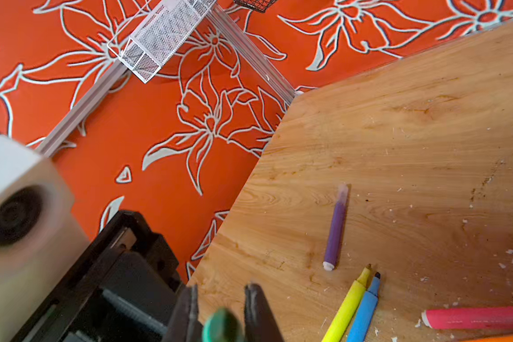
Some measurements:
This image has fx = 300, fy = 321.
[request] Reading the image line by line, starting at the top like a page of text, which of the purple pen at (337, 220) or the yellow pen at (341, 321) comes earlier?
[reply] the purple pen
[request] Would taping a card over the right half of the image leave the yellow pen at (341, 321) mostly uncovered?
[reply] no
